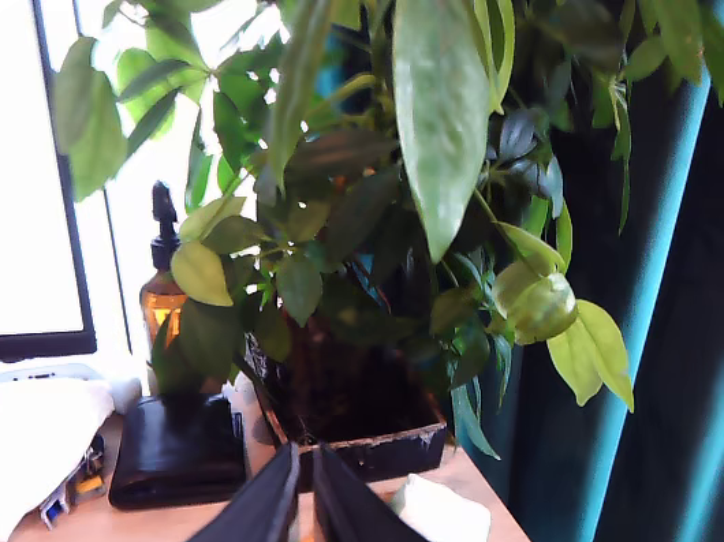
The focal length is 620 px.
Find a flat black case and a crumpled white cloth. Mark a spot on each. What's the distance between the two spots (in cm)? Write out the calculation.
Flat black case: pixel (178, 449), depth ≈ 45.4 cm
Crumpled white cloth: pixel (19, 444), depth ≈ 43.6 cm
Offset across the image ≈ 10.7 cm
Depth offset = 45.4 − 43.6 = 1.8 cm
Straight-line distance = √(offset across the image² + depth offset²) = √(10.7² + 1.8²) = 10.9 cm
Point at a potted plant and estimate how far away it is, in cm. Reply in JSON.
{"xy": [384, 260], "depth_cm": 40.5}
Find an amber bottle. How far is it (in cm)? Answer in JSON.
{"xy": [163, 301], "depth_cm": 48.9}
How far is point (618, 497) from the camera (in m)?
0.72
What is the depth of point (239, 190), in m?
0.40
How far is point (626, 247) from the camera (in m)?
0.57
